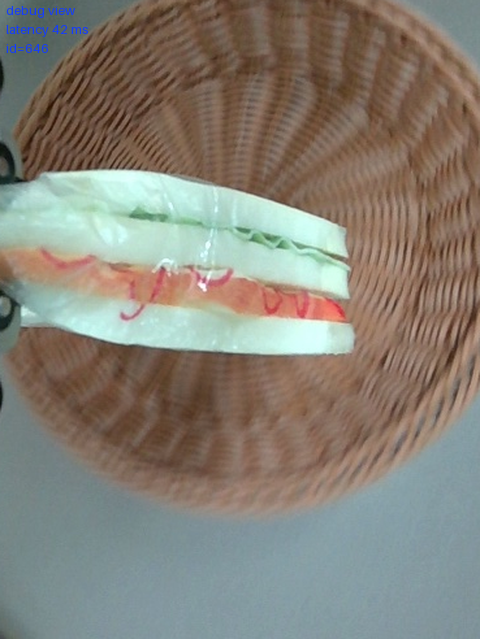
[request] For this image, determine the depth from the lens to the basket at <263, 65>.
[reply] Around 305 mm
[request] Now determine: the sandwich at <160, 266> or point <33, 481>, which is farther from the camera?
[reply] Point <33, 481>
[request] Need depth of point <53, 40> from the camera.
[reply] Around 352 mm
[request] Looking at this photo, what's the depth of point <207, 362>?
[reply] Around 308 mm
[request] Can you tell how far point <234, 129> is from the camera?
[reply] Around 310 mm
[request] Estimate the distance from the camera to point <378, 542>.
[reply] Around 297 mm
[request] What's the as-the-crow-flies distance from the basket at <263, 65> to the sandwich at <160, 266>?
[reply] Around 227 mm
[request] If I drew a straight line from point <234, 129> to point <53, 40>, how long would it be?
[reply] Around 166 mm
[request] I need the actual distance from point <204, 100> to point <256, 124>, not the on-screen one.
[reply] Around 38 mm
